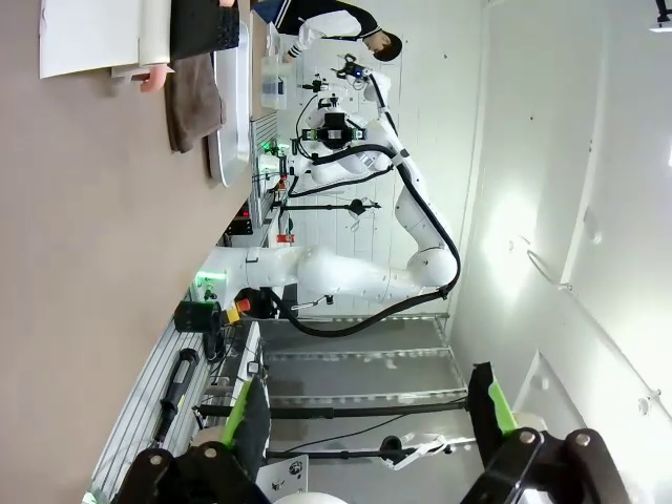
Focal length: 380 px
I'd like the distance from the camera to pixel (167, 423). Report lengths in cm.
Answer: around 71.8 cm
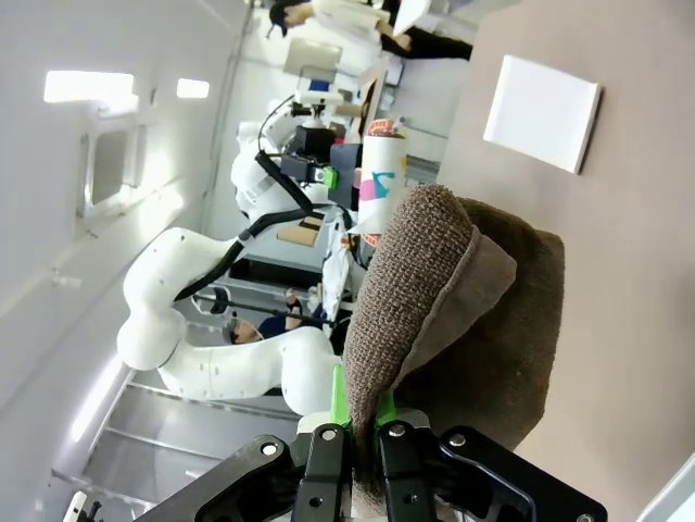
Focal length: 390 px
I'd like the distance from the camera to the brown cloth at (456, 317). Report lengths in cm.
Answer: around 11.9 cm
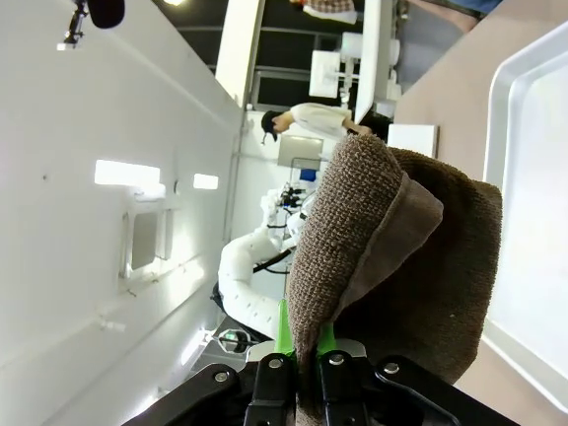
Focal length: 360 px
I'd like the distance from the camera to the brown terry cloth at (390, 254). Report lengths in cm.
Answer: around 11.8 cm
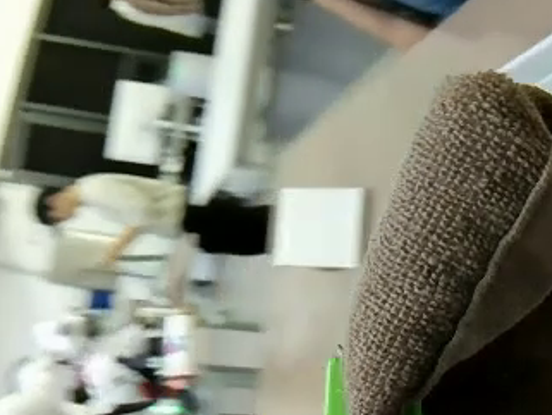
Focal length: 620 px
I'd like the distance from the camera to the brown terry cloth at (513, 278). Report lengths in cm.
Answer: around 10.7 cm
